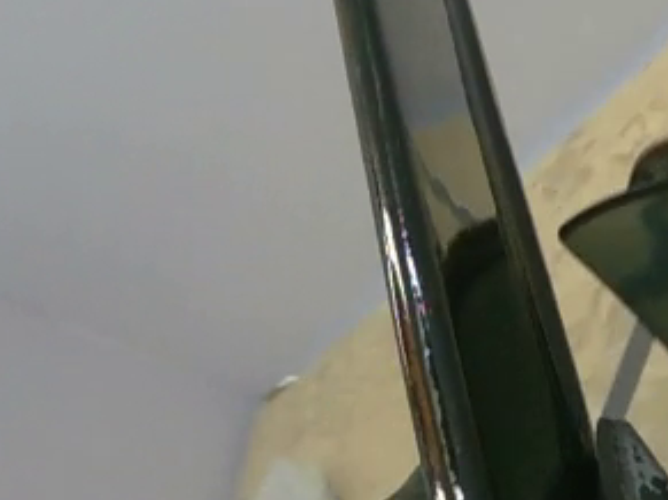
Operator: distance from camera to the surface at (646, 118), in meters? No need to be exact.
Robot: ~0.61 m
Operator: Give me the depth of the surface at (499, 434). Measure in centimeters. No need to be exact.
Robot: ~10 cm
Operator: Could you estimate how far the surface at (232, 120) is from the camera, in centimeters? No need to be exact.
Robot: ~78 cm
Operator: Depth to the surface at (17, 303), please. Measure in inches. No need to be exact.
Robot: ~41 in
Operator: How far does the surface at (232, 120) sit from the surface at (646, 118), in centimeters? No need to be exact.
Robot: ~32 cm
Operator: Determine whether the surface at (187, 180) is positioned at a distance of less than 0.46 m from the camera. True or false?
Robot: False
